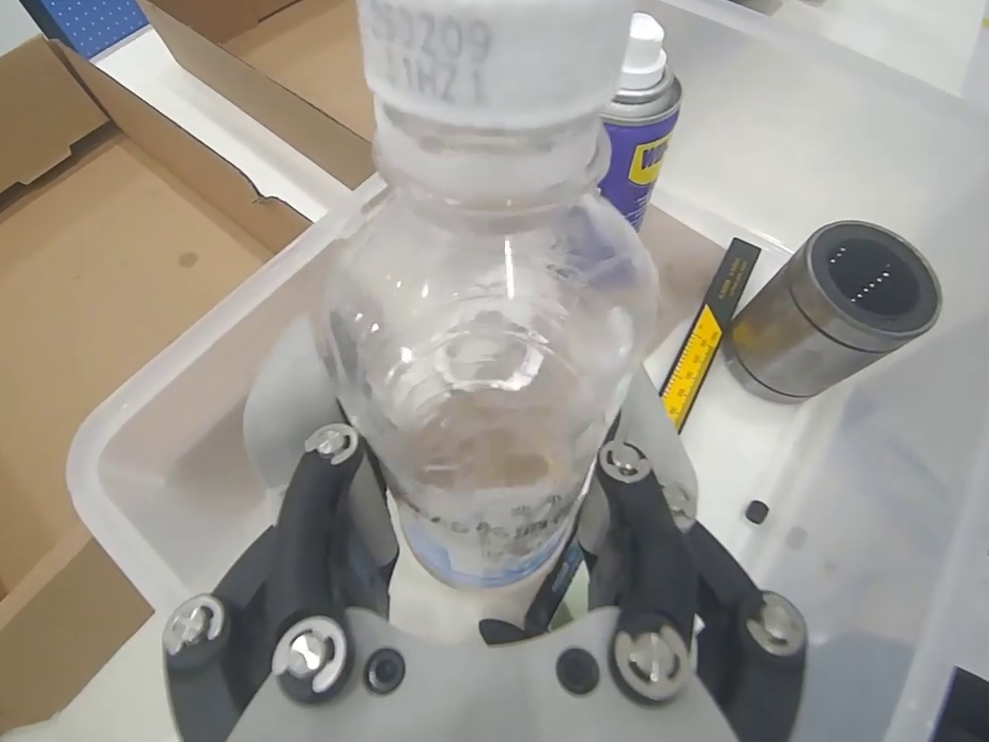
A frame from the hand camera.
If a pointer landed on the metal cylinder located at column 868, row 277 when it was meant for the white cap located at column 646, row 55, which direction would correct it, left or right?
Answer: left
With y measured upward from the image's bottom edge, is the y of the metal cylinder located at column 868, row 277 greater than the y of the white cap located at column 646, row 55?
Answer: no
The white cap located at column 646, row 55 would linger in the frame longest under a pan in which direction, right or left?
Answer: right
